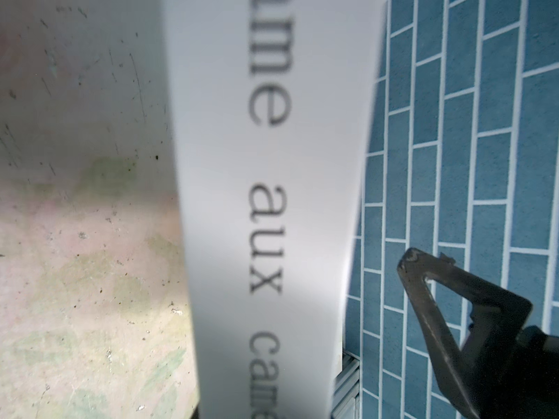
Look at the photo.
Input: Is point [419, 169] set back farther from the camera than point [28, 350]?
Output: Yes
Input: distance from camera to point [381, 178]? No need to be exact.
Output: Approximately 474mm
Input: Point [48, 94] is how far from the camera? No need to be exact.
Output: Approximately 148mm
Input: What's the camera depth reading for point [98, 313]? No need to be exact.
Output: Approximately 163mm
